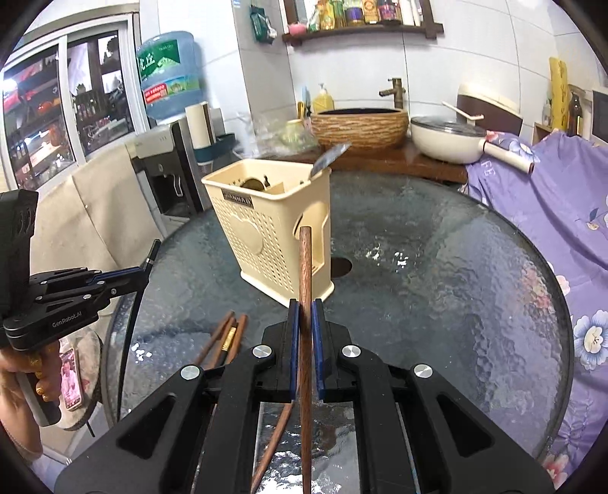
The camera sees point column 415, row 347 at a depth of 0.209m.
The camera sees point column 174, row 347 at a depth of 0.245m.
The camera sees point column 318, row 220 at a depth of 0.221m.
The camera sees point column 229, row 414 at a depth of 0.049m.
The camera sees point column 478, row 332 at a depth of 0.199m.
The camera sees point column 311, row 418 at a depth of 0.103m.
